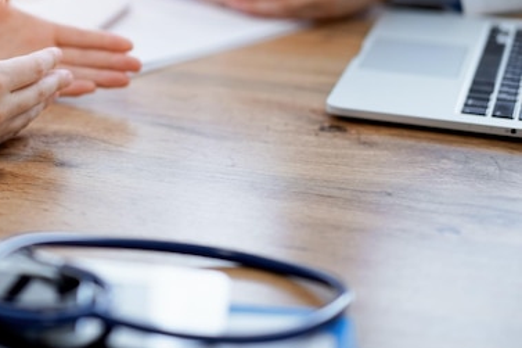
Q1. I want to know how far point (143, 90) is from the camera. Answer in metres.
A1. 1.36 meters.

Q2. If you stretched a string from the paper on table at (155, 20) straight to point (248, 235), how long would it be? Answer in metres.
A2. 0.51 meters.

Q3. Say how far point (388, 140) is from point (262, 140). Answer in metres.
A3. 0.10 meters.

